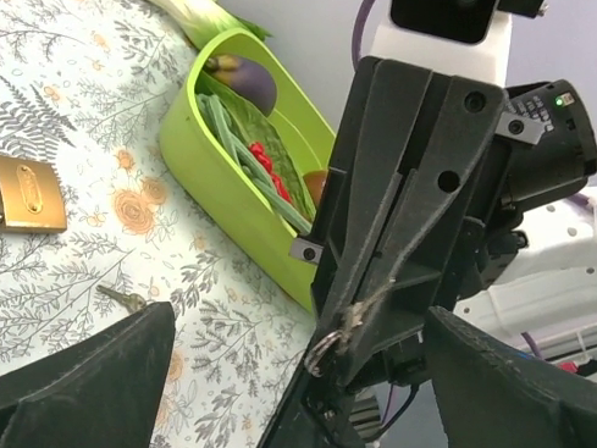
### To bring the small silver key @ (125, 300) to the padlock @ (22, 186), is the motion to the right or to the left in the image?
left

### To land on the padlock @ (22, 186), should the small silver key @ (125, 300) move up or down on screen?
up

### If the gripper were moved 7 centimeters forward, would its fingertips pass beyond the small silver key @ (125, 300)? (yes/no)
no

